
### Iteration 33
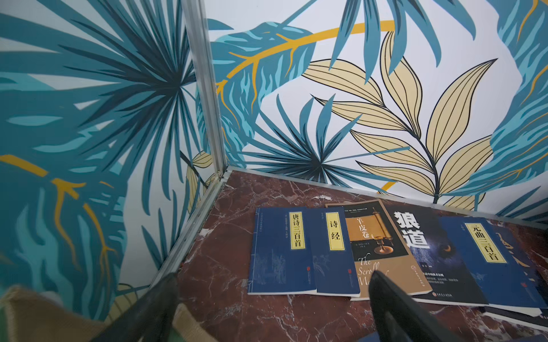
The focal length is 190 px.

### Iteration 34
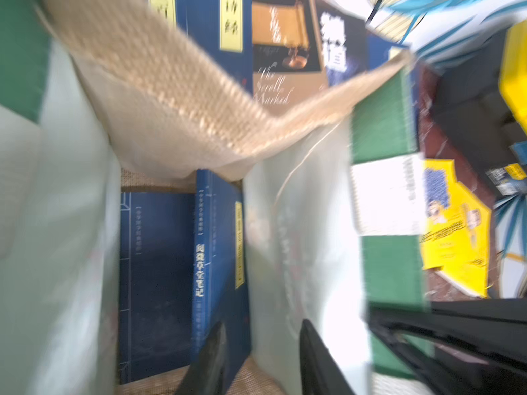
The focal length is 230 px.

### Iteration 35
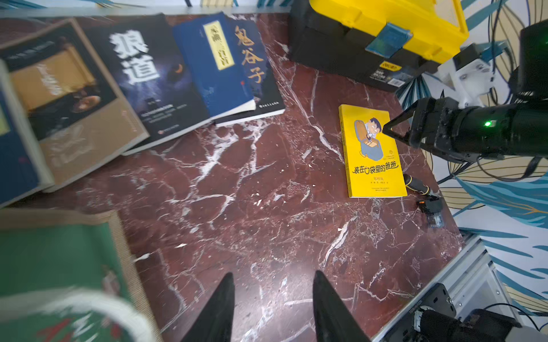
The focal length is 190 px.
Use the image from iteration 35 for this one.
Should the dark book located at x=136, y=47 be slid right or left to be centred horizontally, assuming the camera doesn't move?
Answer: Right.
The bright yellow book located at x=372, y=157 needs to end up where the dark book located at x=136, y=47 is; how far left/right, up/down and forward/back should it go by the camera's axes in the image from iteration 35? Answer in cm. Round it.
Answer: Left by 47 centimeters, then up by 17 centimeters, then back by 12 centimeters.
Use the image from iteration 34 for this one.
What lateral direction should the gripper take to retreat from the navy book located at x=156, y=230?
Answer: Right.
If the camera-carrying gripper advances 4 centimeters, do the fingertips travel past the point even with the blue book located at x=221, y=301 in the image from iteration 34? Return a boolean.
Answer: False
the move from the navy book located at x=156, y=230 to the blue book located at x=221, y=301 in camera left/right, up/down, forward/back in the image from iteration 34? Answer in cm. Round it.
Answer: Right by 9 centimeters, then down by 5 centimeters, then back by 7 centimeters.
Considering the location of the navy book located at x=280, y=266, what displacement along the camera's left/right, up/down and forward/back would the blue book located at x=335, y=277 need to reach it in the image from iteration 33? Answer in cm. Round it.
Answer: Left by 11 centimeters, then up by 1 centimeter, then forward by 1 centimeter.
